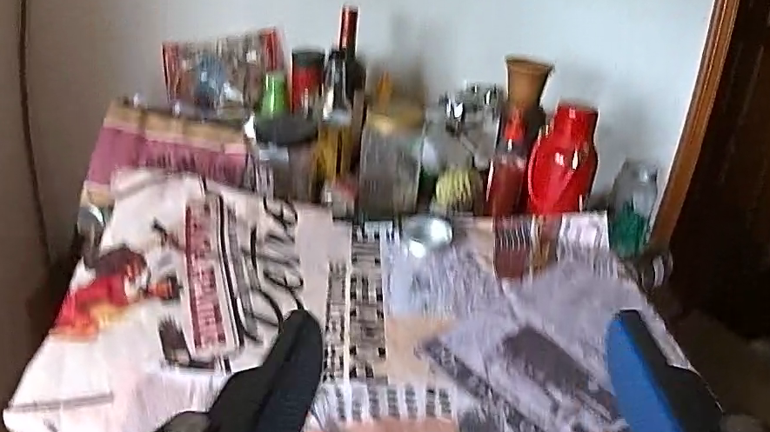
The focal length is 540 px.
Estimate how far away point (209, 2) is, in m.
0.886
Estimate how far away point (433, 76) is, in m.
1.040
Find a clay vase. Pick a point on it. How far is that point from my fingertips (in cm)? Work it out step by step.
Where the fingertips would meet: at (462, 324), depth ≈ 13.1 cm
Clay vase: at (530, 73), depth ≈ 83.1 cm
Ahead = object depth - fingertip depth = 83.1 - 13.1 = 70.0 cm
Right of the fingertips ≈ 10.6 cm
Down from the fingertips ≈ -21.2 cm
Total distance = √(ahead² + right² + down²) = √(70.0² + 10.6² + (-21.2)²) = 73.9 cm
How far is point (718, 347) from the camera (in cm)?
99.4
